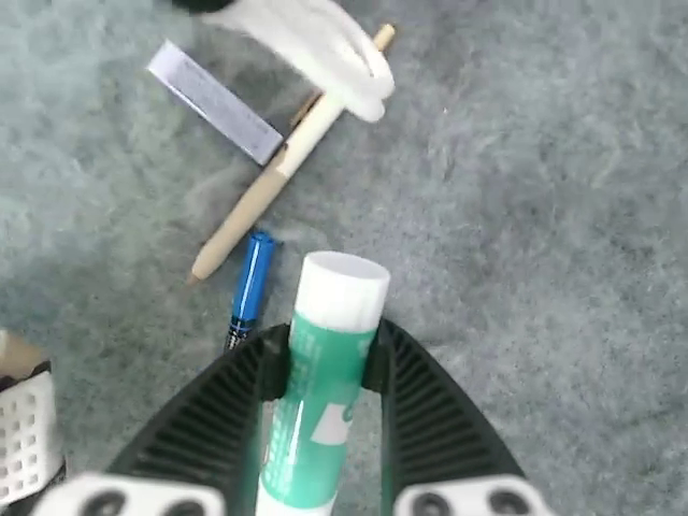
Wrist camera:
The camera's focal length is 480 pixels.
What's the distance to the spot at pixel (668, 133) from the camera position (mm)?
217 millimetres

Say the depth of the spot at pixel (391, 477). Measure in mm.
84 millimetres

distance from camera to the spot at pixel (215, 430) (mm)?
92 millimetres

